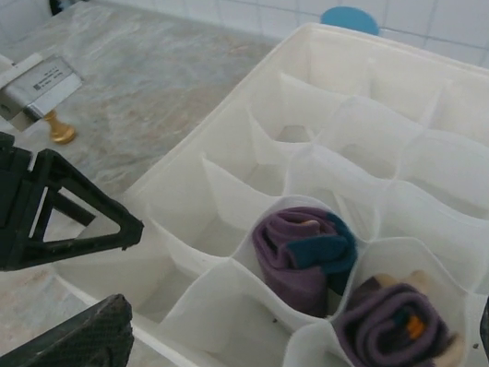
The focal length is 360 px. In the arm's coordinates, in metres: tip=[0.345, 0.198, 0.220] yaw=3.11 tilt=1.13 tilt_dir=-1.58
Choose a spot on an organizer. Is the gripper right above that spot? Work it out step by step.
Organizer: pixel (443, 99)
Spot straight below the gripper: below the picture
Offset right in the picture ≈ 0.131 m
Offset up in the picture ≈ 0.253 m
Picture right, in the arm's axes = (cos(yaw), sin(yaw)) = (cos(3.11), sin(3.11)) = (-1.000, 0.032)
Picture up, in the arm's axes = (-sin(yaw), cos(yaw)) = (-0.032, -1.000)
Move = offset right × picture right + offset up × picture up = 0.131 × (-1.000, 0.032) + 0.253 × (-0.032, -1.000) = (-0.139, -0.249) m
New position = tip + move = (0.345, 0.198) + (-0.139, -0.249) = (0.206, -0.051) m
Length of the move = √((-0.139)² + (-0.249)²) = 0.285 m
Lined up (within 0.02 m)? 0.285 ≥ 0.02, so no
